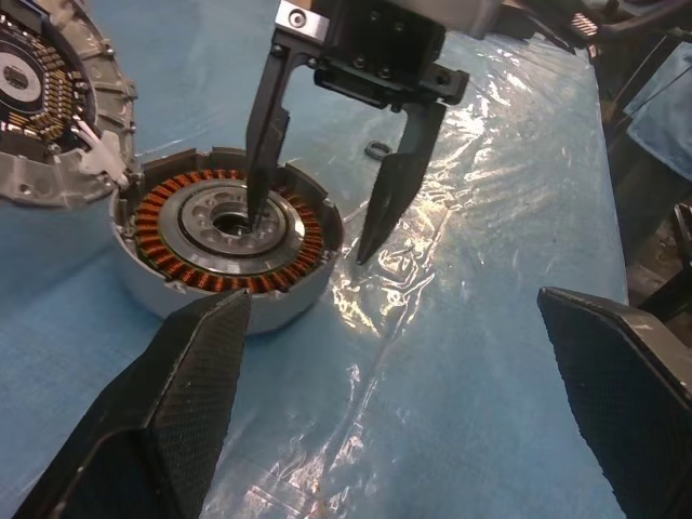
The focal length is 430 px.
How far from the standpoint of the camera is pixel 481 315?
8.86 inches

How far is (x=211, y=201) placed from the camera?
0.18 metres

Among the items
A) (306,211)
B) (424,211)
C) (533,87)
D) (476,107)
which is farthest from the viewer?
(533,87)

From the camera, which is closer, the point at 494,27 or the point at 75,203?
the point at 494,27

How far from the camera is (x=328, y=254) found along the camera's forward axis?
18.4 cm

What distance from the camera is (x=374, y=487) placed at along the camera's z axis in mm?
148

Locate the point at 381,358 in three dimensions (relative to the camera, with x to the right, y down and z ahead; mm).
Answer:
(14, 41, 187)

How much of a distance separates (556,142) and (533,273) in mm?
245

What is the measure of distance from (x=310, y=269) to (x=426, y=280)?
0.08 meters

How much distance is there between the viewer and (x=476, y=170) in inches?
13.46

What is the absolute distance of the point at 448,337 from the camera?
0.21 meters

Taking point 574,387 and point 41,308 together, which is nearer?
point 574,387

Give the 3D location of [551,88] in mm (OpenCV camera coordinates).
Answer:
(283, -249, 585)

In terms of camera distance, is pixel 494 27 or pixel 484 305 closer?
pixel 494 27

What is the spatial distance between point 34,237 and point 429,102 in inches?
7.11

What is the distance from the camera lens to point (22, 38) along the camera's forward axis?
148mm

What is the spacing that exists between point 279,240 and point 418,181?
0.07 m

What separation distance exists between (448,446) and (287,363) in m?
0.07

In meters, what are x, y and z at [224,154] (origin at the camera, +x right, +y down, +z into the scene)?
(-0.059, -0.053, 0.200)

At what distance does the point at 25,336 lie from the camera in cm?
15.3

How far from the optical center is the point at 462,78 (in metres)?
0.16

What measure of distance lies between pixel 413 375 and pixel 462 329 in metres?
0.04

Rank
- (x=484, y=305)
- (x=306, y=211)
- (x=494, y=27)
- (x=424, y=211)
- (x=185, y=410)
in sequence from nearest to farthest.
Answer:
(x=185, y=410)
(x=494, y=27)
(x=306, y=211)
(x=484, y=305)
(x=424, y=211)
